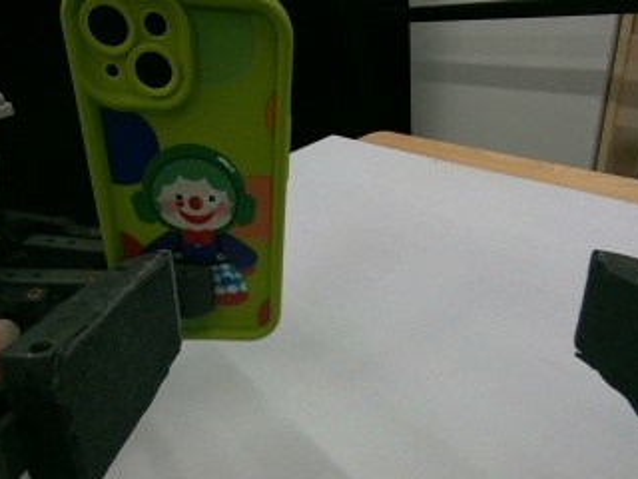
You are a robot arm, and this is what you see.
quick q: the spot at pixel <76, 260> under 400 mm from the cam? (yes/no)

Yes.

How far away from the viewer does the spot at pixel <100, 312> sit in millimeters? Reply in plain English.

The spot at pixel <100, 312> is at a depth of 69 mm.

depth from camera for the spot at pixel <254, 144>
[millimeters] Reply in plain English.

Along the camera's viewing axis, the spot at pixel <254, 144> is 170 mm out.

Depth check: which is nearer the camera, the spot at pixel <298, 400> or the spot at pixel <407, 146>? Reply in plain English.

Of the two, the spot at pixel <298, 400> and the spot at pixel <407, 146>, the one nearest the camera is the spot at pixel <298, 400>.

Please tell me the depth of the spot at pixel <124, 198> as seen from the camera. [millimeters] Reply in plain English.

The camera sees the spot at pixel <124, 198> at a depth of 178 mm.

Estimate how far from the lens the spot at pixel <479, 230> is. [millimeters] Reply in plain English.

The camera is separated from the spot at pixel <479, 230> by 381 mm.

